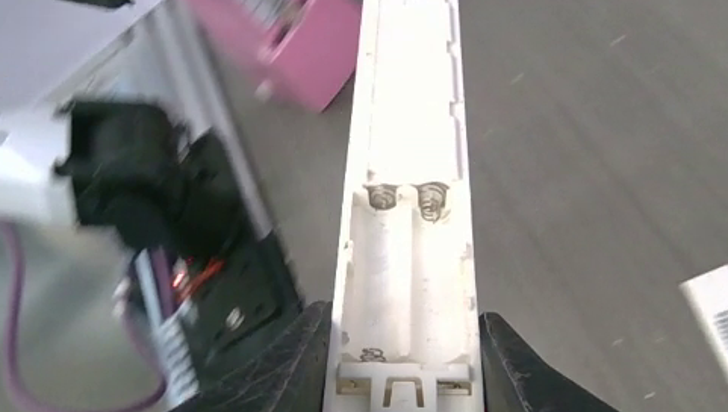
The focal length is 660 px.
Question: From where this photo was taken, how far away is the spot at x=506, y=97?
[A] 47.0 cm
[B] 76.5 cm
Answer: [A] 47.0 cm

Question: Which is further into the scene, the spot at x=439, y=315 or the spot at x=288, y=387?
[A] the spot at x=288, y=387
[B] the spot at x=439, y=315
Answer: [B] the spot at x=439, y=315

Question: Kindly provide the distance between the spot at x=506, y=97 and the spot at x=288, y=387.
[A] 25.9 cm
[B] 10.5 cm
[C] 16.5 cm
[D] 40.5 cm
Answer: [D] 40.5 cm

